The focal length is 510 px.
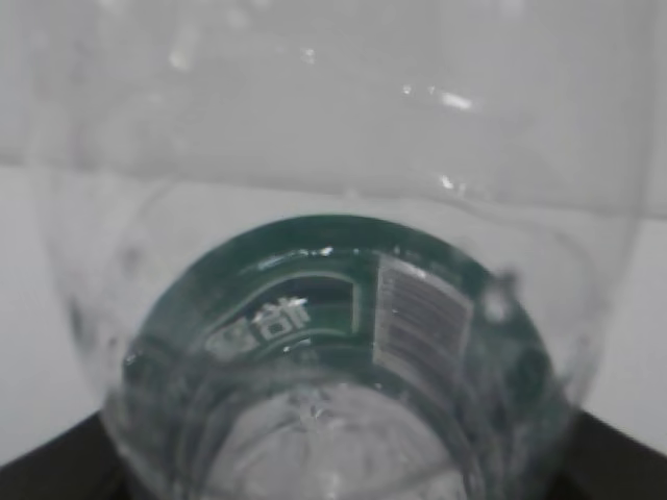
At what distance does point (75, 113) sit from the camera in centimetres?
39.3

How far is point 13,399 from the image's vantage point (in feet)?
0.73

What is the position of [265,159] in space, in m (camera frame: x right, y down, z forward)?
(-0.056, -0.057, 0.403)

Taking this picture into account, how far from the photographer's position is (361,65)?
0.37 m

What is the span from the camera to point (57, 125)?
39.6 cm

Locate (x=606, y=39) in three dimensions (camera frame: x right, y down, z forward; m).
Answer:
(0.185, -0.132, 0.353)

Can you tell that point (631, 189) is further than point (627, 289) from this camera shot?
Yes

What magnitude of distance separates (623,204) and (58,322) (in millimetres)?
412

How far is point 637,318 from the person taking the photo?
0.29m

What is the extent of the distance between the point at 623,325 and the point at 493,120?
0.575 feet

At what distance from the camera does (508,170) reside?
0.41 m

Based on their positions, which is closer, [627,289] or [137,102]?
[627,289]

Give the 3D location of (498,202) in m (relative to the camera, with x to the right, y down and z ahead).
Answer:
(0.130, -0.023, 0.409)

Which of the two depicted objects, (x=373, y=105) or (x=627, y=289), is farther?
(x=373, y=105)

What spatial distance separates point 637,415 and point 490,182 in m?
0.22

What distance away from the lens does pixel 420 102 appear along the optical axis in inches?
15.12

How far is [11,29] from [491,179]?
372 millimetres

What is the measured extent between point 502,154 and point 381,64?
120 mm

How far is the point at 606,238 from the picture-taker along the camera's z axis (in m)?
0.37

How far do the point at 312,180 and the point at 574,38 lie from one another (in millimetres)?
212

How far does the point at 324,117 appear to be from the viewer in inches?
15.39
